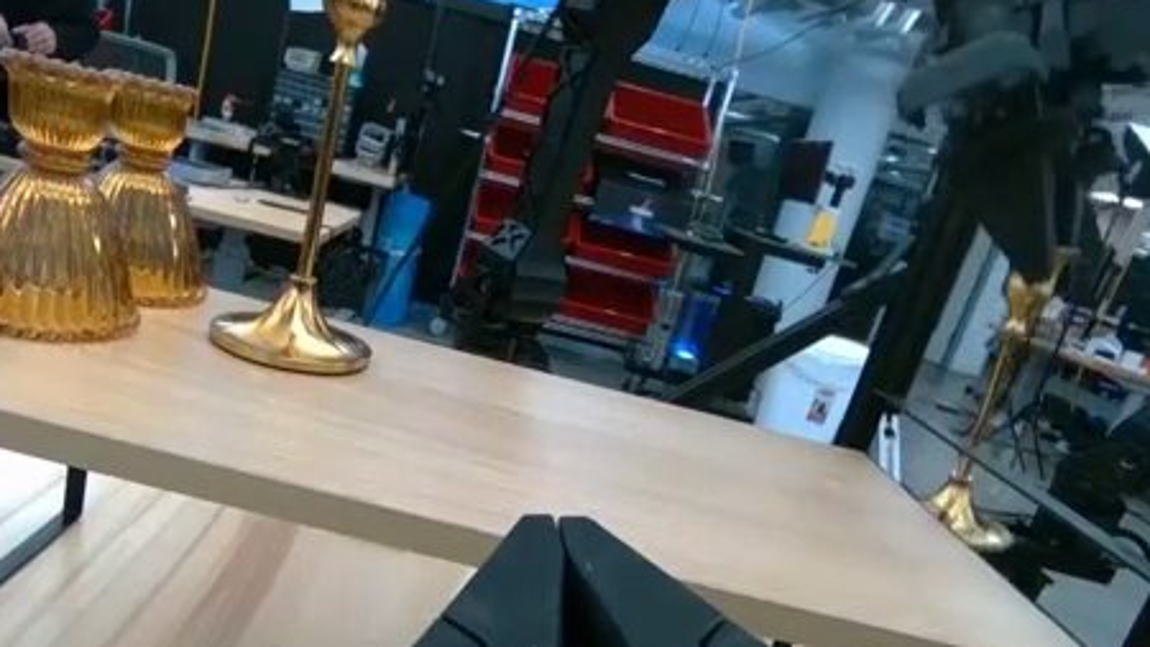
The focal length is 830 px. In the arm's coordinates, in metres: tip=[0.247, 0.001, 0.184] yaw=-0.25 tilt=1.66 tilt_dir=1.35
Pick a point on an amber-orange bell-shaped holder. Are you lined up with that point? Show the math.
Amber-orange bell-shaped holder: at (37, 280)
Spot straight below the gripper: below the image
Gap right in the image ≈ -0.166 m
Gap up in the image ≈ 0.186 m
Image right, in the arm's axes = (cos(yaw), sin(yaw)) = (cos(-0.25), sin(-0.25)) = (0.969, -0.247)
Image up, in the arm's axes = (-sin(yaw), cos(yaw)) = (0.247, 0.969)
Move = gap right × image right + gap up × image up = -0.166 × (0.969, -0.247) + 0.186 × (0.247, 0.969) = (-0.115, 0.221) m
Target = tip + move = (0.247, 0.001) + (-0.115, 0.221) = (0.132, 0.222) m
Length of the move = √((-0.115)² + 0.221²) = 0.249 m
Lined up (within 0.02 m)? 0.249 ≥ 0.02, so no
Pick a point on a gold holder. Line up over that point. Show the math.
Gold holder: at (146, 195)
Spot straight below the gripper: below the image
Gap right in the image ≈ -0.165 m
Gap up in the image ≈ 0.265 m
Image right, in the arm's axes = (cos(yaw), sin(yaw)) = (cos(-0.25), sin(-0.25)) = (0.969, -0.247)
Image up, in the arm's axes = (-sin(yaw), cos(yaw)) = (0.247, 0.969)
Move = gap right × image right + gap up × image up = -0.165 × (0.969, -0.247) + 0.265 × (0.247, 0.969) = (-0.094, 0.298) m
Target = tip + move = (0.247, 0.001) + (-0.094, 0.298) = (0.153, 0.299) m
Length of the move = √((-0.094)² + 0.298²) = 0.312 m
Lined up already (within 0.02 m)? 0.312 ≥ 0.02, so no
